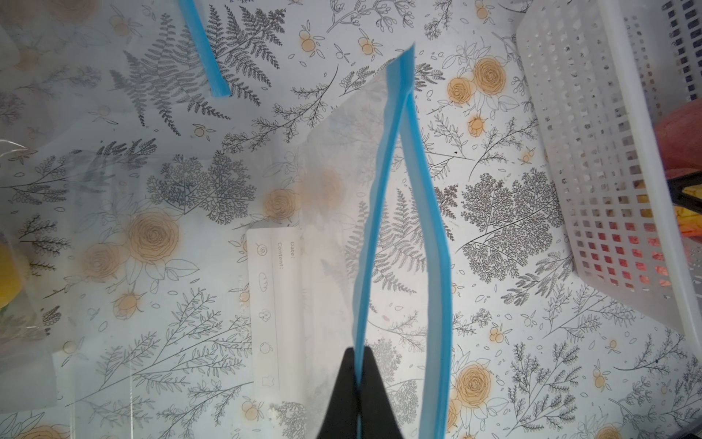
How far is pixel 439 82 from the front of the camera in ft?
0.836

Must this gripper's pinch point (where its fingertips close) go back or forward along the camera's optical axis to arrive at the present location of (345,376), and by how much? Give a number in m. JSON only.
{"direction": "back", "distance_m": 0.018}

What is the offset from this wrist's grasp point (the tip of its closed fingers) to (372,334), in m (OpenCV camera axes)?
(0.017, 0.052, 0.137)

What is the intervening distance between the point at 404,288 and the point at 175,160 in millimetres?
232

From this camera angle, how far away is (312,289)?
224 millimetres

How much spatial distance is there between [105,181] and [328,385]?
0.811 ft

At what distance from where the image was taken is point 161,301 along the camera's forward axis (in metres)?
0.203

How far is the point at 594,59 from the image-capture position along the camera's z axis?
0.190 m

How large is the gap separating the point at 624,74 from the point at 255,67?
28.3cm

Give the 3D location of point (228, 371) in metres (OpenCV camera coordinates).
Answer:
(-0.108, 0.123, 0.210)

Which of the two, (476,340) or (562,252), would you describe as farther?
(562,252)

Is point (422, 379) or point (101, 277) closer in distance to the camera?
point (101, 277)

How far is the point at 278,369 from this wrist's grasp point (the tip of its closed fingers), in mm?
158

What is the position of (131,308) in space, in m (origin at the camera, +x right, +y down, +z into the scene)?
(-0.182, 0.069, 0.200)

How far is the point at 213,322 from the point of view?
20.9 cm

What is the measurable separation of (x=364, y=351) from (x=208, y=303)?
0.177m

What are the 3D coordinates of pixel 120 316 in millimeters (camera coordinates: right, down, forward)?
(-189, 74, 198)

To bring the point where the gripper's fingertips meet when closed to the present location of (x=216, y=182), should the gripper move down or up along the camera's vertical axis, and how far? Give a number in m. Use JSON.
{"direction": "up", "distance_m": 0.080}

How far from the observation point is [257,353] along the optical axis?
215 mm

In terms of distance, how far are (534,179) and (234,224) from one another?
12.23 inches

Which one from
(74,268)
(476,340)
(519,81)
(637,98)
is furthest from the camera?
(519,81)

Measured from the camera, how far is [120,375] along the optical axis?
7.73 inches

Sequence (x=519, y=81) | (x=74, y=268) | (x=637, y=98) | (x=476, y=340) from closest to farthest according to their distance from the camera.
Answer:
(x=637, y=98), (x=74, y=268), (x=476, y=340), (x=519, y=81)

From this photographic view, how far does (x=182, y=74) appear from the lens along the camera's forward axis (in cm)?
21.3

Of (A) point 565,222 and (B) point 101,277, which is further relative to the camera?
(A) point 565,222

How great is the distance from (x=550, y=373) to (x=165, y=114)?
44.4cm

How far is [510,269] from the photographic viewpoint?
0.260 metres
